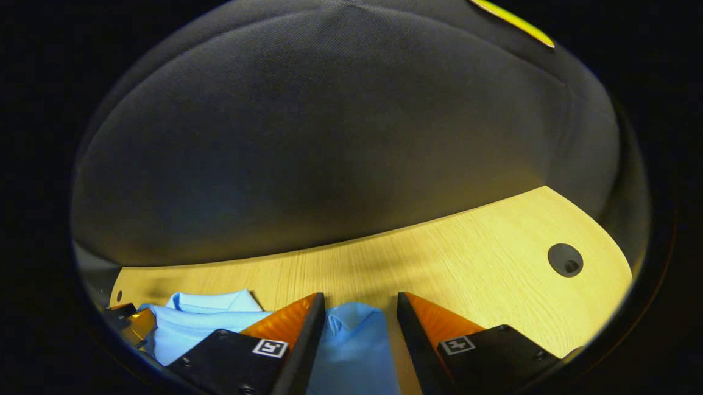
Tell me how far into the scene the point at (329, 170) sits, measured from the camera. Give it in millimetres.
139
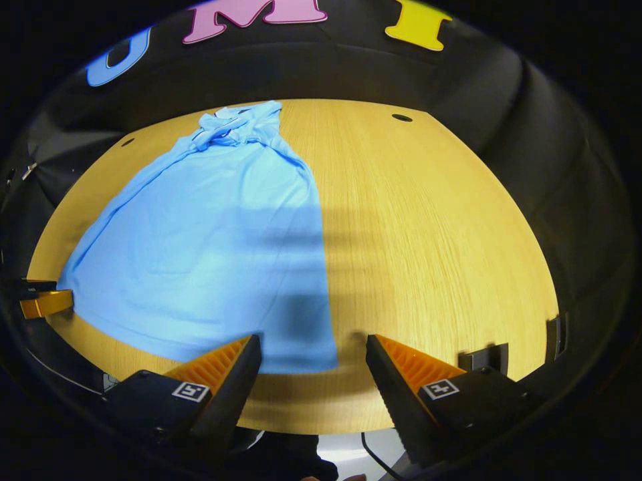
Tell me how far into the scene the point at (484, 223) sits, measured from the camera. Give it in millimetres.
233
